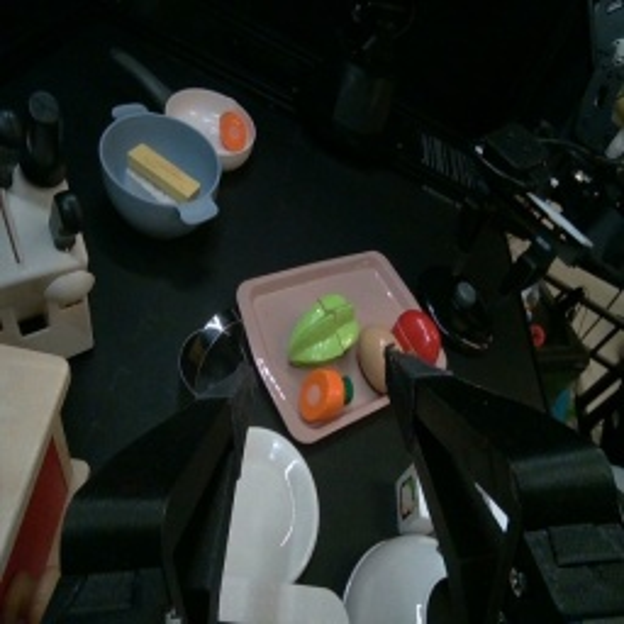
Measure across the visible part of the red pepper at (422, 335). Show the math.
Physical size: about 5.4 cm
Edge pixels: (396, 322), (439, 344)
Size in pixels = sqrt((439 - 396)^2 + (344 - 322)^2) = 48 px
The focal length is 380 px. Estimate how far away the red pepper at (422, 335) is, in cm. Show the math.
Depth = focal length * physical size / size in pixels = 380 * 5.4 / 48 = 42.8 cm
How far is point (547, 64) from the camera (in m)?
0.727
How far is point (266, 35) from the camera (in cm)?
76.4
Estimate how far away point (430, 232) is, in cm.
65.4
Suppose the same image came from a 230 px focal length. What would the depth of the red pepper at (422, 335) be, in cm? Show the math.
Depth = focal length * physical size / size in pixels = 230 * 5.4 / 48 = 25.9 cm
